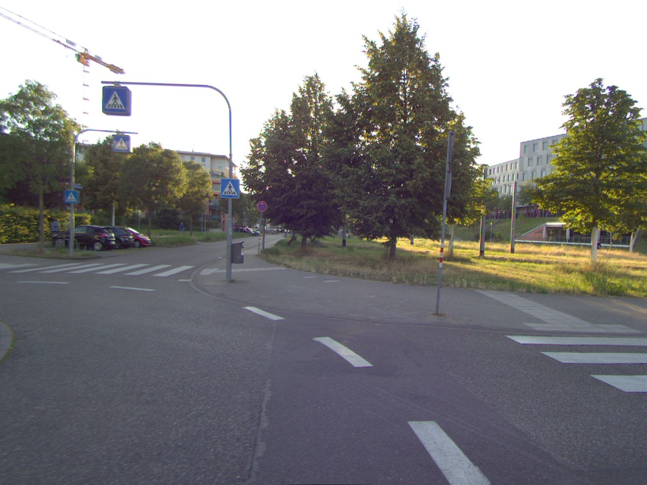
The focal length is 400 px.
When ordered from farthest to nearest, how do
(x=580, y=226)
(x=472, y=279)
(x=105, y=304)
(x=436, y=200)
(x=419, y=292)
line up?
(x=580, y=226) > (x=436, y=200) > (x=472, y=279) > (x=419, y=292) > (x=105, y=304)

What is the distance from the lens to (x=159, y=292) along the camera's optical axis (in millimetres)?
9368

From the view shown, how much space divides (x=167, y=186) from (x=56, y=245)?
12.4 metres

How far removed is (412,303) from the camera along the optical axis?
8.75m

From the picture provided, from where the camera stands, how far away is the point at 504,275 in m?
13.6

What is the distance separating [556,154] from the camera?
17460mm

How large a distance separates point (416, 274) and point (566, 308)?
5.25 m

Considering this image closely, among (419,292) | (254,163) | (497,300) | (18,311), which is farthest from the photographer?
(254,163)

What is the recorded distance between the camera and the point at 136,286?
10.5m

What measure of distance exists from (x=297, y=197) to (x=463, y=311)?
1951cm

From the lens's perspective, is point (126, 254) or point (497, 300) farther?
point (126, 254)

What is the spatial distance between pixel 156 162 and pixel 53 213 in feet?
26.6

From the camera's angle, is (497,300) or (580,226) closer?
(497,300)

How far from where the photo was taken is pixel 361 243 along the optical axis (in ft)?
122

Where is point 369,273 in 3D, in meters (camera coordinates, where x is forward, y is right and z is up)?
(13.69, 1.60, -1.03)

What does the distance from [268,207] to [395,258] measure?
34.7 feet

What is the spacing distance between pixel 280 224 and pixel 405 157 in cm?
1328

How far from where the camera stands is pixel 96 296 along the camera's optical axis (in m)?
8.54

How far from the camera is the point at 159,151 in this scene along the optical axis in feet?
106

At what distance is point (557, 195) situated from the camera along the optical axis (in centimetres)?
1890

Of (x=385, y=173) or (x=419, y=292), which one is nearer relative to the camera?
(x=419, y=292)

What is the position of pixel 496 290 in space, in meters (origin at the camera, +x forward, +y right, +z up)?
(10.65, 4.66, -1.24)

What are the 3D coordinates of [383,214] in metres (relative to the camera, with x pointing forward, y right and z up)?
(16.13, 2.46, 1.08)
